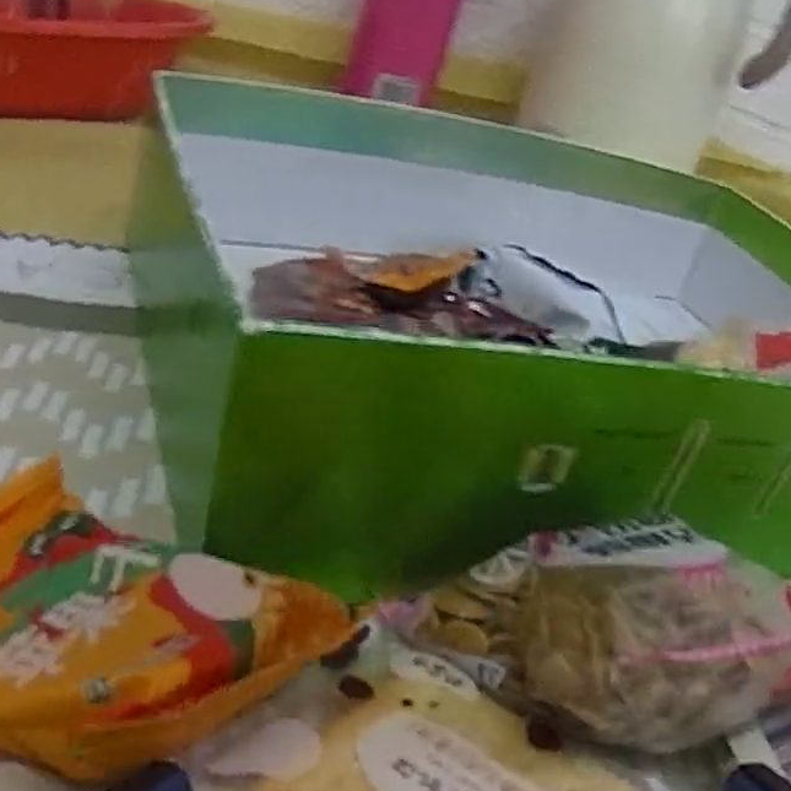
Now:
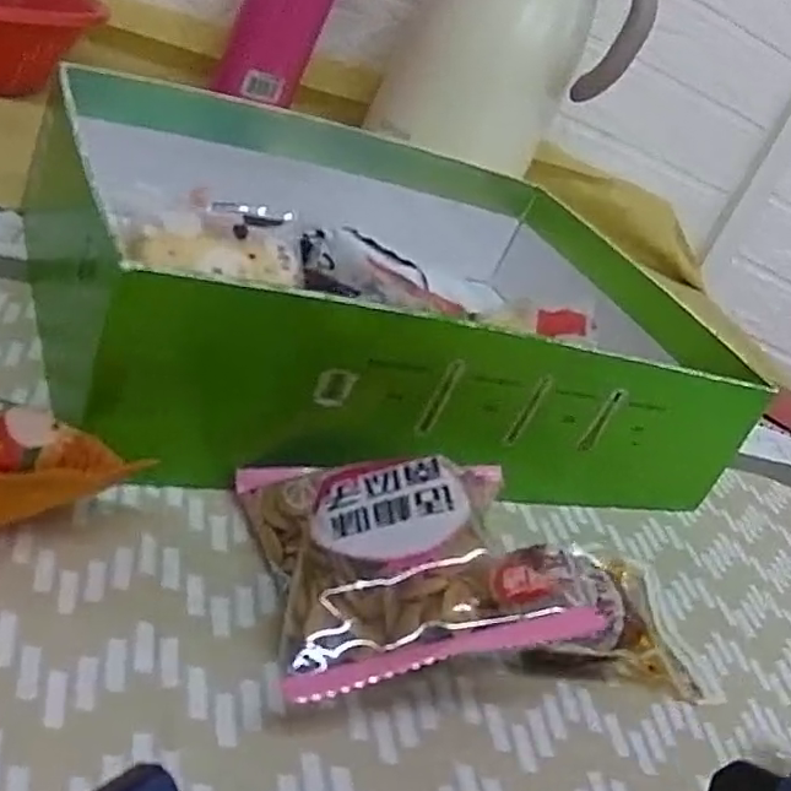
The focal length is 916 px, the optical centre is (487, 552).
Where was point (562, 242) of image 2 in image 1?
[761, 248]
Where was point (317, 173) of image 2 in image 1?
[472, 183]
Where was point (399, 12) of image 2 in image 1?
[537, 2]
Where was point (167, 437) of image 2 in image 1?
[324, 548]
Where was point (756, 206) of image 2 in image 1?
out of view
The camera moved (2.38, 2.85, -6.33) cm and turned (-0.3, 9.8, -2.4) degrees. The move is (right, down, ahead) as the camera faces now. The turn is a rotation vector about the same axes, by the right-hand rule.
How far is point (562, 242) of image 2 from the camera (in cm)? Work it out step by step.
Same point in image 1: (761, 248)
Lens distortion: too large to triangulate
Depth ≈ 48.1 cm
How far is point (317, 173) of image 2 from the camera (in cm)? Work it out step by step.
Same point in image 1: (472, 183)
Lens distortion: too large to triangulate
Depth ≈ 42.5 cm
